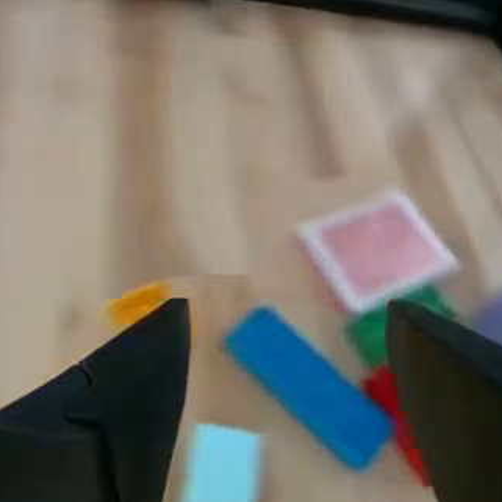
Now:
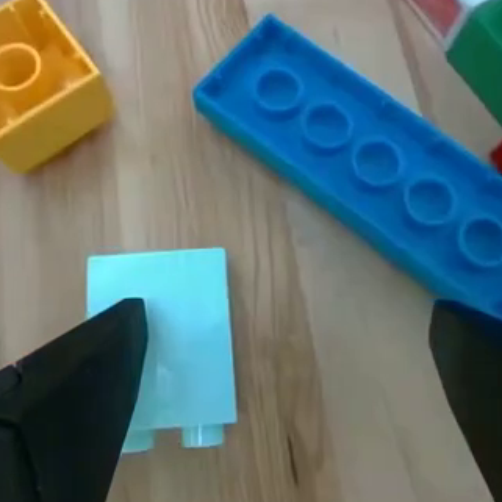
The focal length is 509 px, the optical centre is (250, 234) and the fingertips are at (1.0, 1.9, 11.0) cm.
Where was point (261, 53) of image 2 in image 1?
[260, 322]
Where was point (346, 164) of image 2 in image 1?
[298, 385]
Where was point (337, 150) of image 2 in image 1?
[293, 377]
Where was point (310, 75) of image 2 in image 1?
[282, 336]
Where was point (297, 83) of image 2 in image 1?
[276, 339]
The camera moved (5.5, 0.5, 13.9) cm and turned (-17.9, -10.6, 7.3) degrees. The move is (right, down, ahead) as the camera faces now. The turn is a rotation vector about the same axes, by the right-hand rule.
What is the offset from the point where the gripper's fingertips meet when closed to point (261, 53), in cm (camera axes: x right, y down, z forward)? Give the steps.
In image 1: (260, 322)
Lens distortion: small
With the camera's turn undone = (260, 322) rotated by (17.9, 10.6, -7.3) degrees = (357, 154)
Shift in y = 154 − 53 = 101 px
Pixels from centre = 154 − 234 = -80 px
Depth = (focal length × move down − pixels from centre × move ahead) / shift = (509 × 0.5 − (-80) × 13.9) / 101 = (254.5 − (-1112)) / 101 = 1366.5 / 101 = 13.5 cm
Right of the camera = (x − centre x) × depth / focal length = (261 − 250) × 13.5 / 509 = 0.3 cm
Down from the camera = (y − centre y) × depth / focal length = (53 − 234) × 13.5 / 509 = -4.8 cm
From the fingertips = (right, down, depth) − fingertips = (0.3, -4.8, 13.5) − (1.0, 1.9, 11.0) = (-0.7, -6.7, 2.5) cm
Would closing now pinch that exact spot? no
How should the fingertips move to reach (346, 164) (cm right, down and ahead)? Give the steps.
In image 1: (298, 385)
Lens distortion: small
With the camera's turn undone = (298, 385) rotated by (17.9, 10.6, -7.3) degrees = (401, 211)
Shift in x = 401 − 346 = 55 px
Pixels from centre = 401 − 250 = 151 px
Depth = (focal length × move right − pixels from centre × move ahead) / shift = (509 × 5.5 − 151 × 13.9) / 55 = (2799.5 − 2098.9) / 55 = 700.6 / 55 = 12.7 cm
Right of the camera = (x − centre x) × depth / focal length = (346 − 250) × 12.7 / 509 = 2.4 cm
Down from the camera = (y − centre y) × depth / focal length = (164 − 234) × 12.7 / 509 = -1.7 cm
From the fingertips = (right, down, depth) − fingertips = (2.4, -1.7, 12.7) − (1.0, 1.9, 11.0) = (1.4, -3.6, 1.7) cm
Would closing now pinch that exact spot? no
